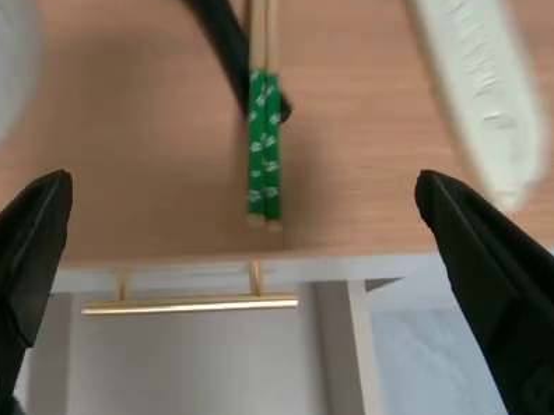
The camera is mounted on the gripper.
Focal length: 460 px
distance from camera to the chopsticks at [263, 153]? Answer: About 18.8 cm.
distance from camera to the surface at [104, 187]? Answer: About 18.8 cm.
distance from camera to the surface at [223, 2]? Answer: About 22.3 cm.
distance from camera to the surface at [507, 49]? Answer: About 23.7 cm.
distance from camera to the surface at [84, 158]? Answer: About 19.1 cm.
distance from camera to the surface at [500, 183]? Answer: About 21.4 cm.
